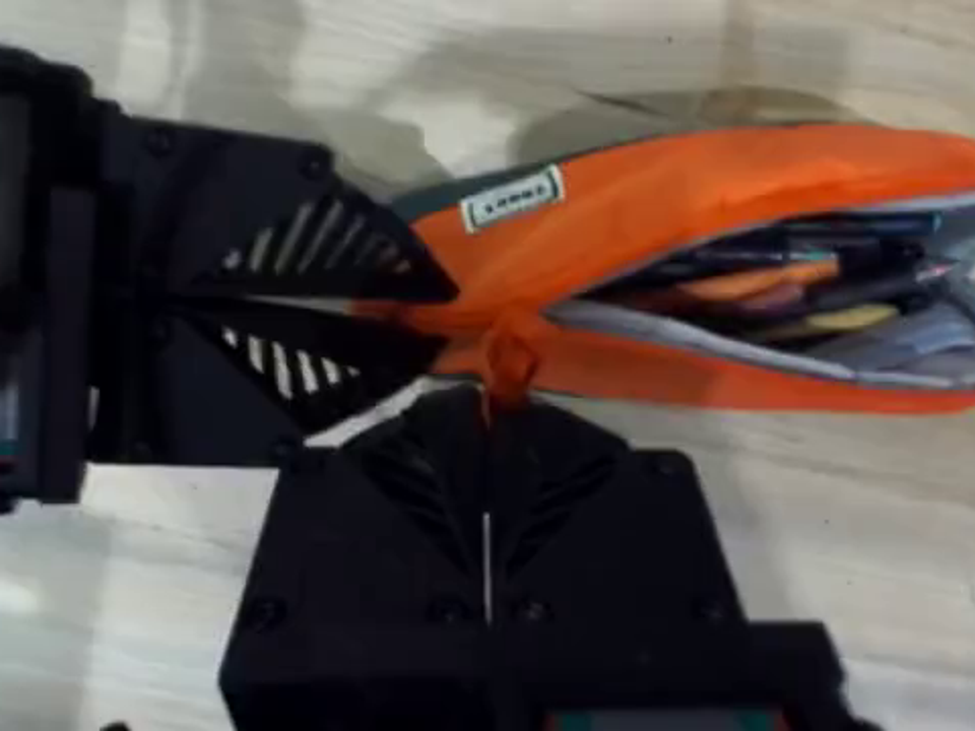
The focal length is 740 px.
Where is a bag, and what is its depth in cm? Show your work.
Pixel: (535, 232)
Edge pixels: (710, 406), (716, 132)
Apparent size = √((716 − 710)² + (406 − 132)²) = 274 px
Actual size ≈ 8.9 cm
Depth = focal length × actual size ÷ apparent size = 740 × 8.9 ÷ 274 = 24.0 cm
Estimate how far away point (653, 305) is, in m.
0.268
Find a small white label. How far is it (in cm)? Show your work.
Pixel: (535, 191)
Edge pixels: (464, 217), (561, 180)
Apparent size = √((561 − 464)² + (217 − 180)²) = 104 px
Actual size ≈ 3.5 cm
Depth = focal length × actual size ÷ apparent size = 740 × 3.5 ÷ 104 = 24.9 cm
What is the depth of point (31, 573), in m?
0.354
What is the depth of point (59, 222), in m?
0.154
